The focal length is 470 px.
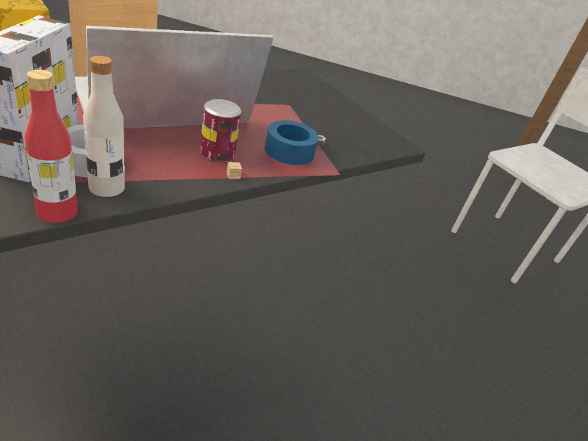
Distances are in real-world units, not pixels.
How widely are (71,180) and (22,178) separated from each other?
0.14 m

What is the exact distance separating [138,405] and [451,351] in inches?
44.29

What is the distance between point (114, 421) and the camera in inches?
51.87

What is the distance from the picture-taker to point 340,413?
4.849 feet

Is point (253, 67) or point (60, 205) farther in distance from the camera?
point (253, 67)

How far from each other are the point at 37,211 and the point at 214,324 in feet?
3.27

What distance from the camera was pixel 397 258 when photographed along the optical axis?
2.15m

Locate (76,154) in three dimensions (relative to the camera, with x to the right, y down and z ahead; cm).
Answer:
(-38.0, -11.5, 81.7)

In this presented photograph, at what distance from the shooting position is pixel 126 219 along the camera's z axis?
80.1 centimetres

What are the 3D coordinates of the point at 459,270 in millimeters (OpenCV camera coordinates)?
(768, 230, 2175)

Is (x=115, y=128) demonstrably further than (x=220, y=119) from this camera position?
No

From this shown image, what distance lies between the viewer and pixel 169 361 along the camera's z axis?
1.50 m

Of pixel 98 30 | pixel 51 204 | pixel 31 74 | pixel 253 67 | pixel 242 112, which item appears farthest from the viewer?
pixel 242 112

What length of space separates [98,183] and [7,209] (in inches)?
5.55

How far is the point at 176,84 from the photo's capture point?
96.8cm

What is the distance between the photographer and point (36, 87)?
24.46 inches

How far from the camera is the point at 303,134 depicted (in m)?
1.08
